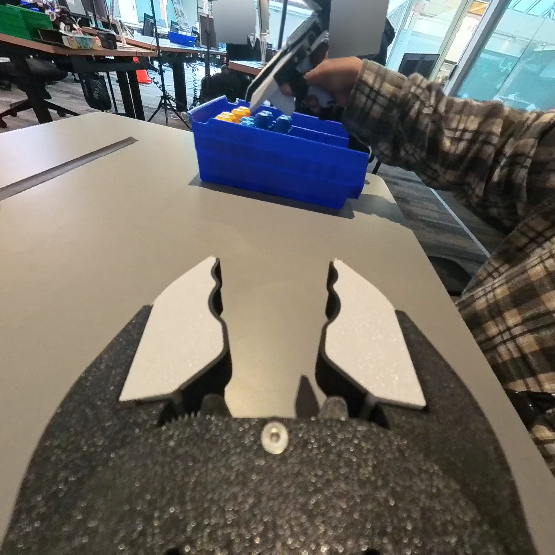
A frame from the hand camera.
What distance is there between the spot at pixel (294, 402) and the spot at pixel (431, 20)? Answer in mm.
Around 6439mm.
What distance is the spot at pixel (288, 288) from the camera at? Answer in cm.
Around 26.5cm.
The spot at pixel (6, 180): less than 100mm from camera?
No.
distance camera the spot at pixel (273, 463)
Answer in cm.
Around 4.6cm.
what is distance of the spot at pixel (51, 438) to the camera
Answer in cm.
Around 5.2cm.
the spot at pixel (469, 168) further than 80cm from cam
No.
